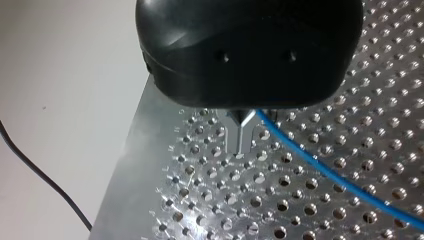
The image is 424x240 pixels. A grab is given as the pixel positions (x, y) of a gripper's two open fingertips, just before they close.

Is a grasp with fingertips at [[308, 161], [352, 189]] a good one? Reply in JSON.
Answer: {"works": false, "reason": "too_narrow"}

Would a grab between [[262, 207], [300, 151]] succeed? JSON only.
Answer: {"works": false, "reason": "misses"}

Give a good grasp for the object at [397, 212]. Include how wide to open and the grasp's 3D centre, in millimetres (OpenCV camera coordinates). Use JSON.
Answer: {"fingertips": [[326, 195], [342, 162]], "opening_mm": 30, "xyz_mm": [92, 38, 235]}

